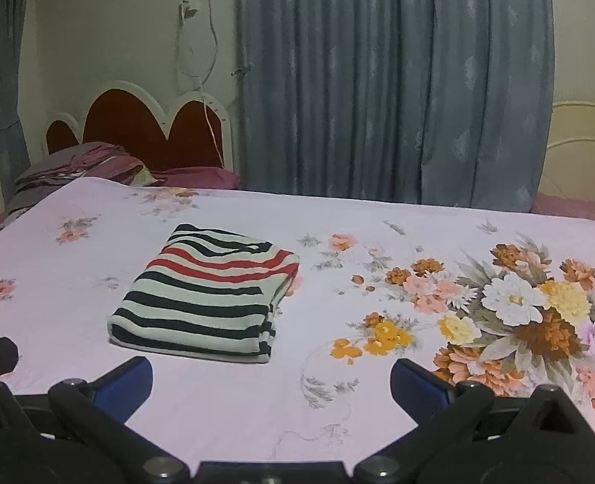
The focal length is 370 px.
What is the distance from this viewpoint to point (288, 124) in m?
2.02

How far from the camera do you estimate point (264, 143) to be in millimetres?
2091

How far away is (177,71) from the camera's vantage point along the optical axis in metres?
2.03

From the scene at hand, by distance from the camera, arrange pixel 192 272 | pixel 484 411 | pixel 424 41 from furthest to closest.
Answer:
pixel 424 41 > pixel 192 272 > pixel 484 411

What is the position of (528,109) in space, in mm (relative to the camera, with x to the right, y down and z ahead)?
(1222, -729, 1591)

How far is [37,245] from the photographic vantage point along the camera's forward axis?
72.6 centimetres

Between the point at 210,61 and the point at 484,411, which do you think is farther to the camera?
the point at 210,61

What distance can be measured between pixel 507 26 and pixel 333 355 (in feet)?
6.25

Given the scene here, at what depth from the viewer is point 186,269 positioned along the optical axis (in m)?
0.57

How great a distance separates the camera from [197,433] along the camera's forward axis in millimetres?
356

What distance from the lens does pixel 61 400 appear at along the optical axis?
6.9 centimetres

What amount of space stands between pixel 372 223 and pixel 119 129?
6.782 feet

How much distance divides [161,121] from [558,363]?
7.672 ft

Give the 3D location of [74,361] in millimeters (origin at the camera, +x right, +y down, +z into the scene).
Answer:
(-321, 165, 440)

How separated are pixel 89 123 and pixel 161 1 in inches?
38.84

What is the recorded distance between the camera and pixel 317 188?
2.13 metres

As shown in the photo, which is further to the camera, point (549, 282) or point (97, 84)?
point (97, 84)

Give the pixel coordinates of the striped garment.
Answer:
[207, 297]
